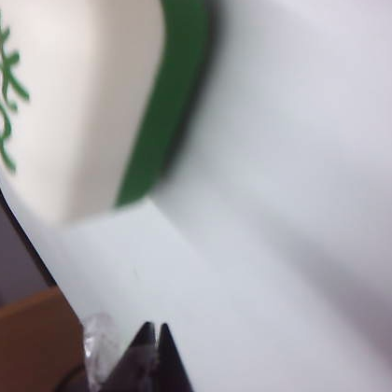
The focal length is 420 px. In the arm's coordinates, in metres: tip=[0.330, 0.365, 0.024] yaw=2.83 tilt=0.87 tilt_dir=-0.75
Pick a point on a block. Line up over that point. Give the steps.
Block: at (77, 65)
Where the gripper would land: (318, 252)
Offset right in the picture ≈ -0.045 m
Offset up in the picture ≈ 0.058 m
Picture right, in the arm's axes = (cos(yaw), sin(yaw)) = (cos(2.83), sin(2.83)) = (-0.952, 0.307)
Picture up, in the arm's axes = (-sin(yaw), cos(yaw)) = (-0.307, -0.952)
Move = offset right × picture right + offset up × picture up = -0.045 × (-0.952, 0.307) + 0.058 × (-0.307, -0.952) = (0.025, -0.069) m
Goal = tip + move = (0.330, 0.365) + (0.025, -0.069) = (0.355, 0.296) m
Length of the move = √(0.025² + (-0.069)²) = 0.073 m
Lined up to begin with (within 0.02 m)? 0.073 ≥ 0.02, so no
